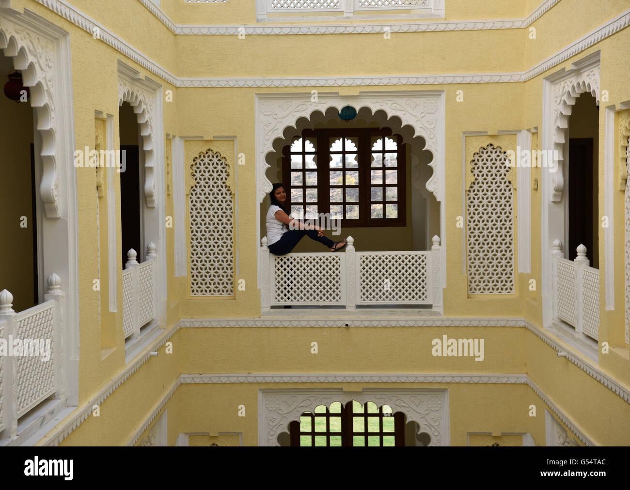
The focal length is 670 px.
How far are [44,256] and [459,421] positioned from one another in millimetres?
4577

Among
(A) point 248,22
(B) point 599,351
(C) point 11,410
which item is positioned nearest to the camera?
(C) point 11,410

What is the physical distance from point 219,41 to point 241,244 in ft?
6.86

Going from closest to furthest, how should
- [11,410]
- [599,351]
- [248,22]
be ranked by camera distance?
[11,410]
[599,351]
[248,22]

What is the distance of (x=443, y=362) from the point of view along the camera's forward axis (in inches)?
271

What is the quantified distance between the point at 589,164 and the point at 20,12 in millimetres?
7322

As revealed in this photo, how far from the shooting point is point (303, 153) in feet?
32.2

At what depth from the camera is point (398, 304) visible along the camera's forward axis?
7.77 metres

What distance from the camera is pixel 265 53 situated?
686cm

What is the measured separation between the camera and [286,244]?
702 cm

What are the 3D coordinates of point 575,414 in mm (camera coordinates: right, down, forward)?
(2044, 1329, 5277)

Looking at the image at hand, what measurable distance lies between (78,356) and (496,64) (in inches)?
192

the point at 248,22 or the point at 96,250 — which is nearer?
the point at 96,250

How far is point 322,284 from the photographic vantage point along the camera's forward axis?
7.12 meters

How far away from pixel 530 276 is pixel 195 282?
3425 mm

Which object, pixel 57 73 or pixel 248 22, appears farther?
pixel 248 22

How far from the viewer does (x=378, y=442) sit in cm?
969

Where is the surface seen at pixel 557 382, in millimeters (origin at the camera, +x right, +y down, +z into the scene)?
(2072, 1176, 5758)

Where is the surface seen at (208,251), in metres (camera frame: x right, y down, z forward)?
(-1.12, 0.06, 7.05)

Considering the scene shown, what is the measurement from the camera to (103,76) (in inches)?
185

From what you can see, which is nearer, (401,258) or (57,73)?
(57,73)

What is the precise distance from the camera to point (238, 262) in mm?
6996

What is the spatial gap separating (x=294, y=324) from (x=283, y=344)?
10.0 inches
